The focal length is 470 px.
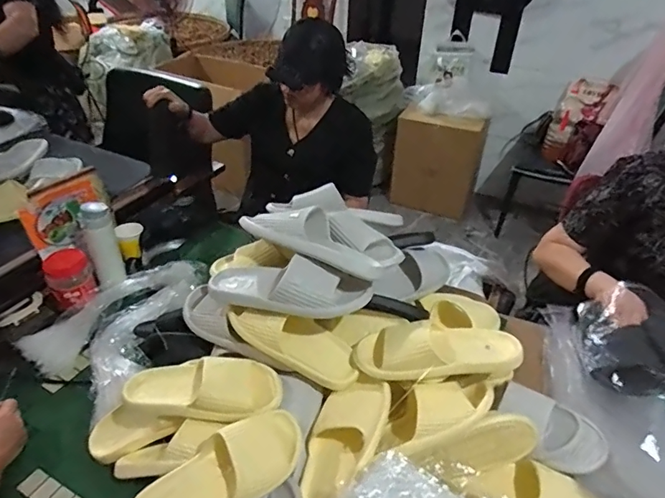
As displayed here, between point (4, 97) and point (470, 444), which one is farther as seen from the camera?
point (4, 97)

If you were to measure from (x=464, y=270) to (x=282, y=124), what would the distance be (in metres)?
0.680

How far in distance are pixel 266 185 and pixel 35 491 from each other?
961 mm

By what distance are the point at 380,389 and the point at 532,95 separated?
194.7 centimetres

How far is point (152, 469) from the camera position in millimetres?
699

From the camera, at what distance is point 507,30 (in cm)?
212.4

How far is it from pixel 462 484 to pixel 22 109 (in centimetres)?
163.7

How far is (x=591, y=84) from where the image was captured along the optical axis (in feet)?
6.645

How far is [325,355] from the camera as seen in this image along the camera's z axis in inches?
30.43

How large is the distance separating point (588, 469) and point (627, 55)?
6.194 ft

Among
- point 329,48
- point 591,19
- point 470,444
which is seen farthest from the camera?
point 591,19

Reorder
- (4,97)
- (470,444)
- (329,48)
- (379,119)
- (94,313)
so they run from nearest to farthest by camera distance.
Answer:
(470,444) → (94,313) → (329,48) → (4,97) → (379,119)

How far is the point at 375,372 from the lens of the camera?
0.737m

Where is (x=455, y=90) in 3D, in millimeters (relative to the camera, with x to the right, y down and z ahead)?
(571, -736, 2183)

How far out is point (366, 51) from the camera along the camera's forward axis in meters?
2.354

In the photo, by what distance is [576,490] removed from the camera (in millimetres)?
722

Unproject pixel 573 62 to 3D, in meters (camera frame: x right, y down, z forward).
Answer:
(1.058, -0.820, 2.069)

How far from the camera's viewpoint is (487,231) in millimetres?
2263

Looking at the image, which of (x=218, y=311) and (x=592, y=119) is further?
(x=592, y=119)

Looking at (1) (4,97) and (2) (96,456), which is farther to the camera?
(1) (4,97)

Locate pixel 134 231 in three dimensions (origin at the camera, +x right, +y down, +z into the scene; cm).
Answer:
(-48.5, -4.2, 115.3)

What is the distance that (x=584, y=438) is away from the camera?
0.742 metres

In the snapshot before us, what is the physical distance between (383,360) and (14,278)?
817 mm
